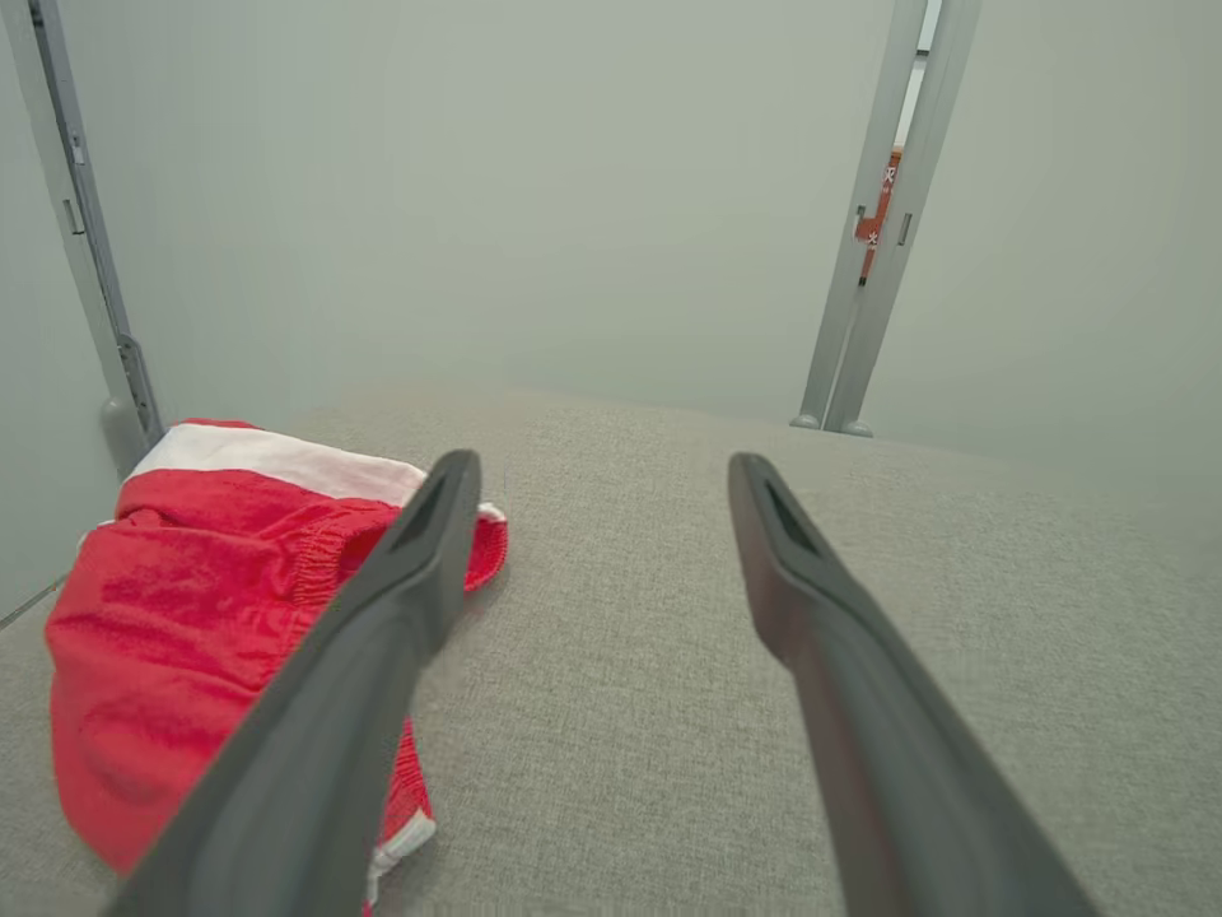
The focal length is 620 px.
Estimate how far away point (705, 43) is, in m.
0.658
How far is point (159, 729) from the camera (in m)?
0.182
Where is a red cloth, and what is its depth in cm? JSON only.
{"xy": [255, 511], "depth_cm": 26.9}
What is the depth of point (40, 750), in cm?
22.3
